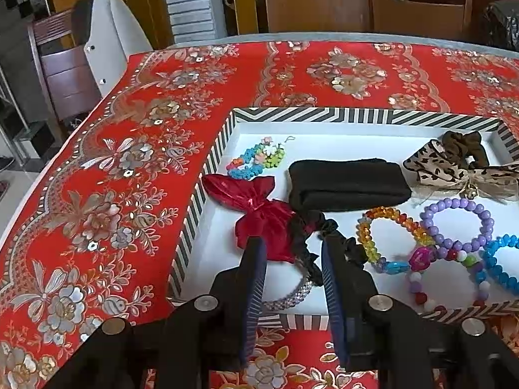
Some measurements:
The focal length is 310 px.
To separate the leopard-print bow at [465, 176] from the red bow at [260, 210] by inserting the gripper between them, on which side of the red bow at [260, 210] does it enter in the image, right or left?
Options: left | right
Answer: right
If you average the pixel positions of the leopard-print bow at [465, 176] and the red bow at [260, 210], is the result to the right or left of the red bow at [260, 210]?
Options: left | right
Answer: right
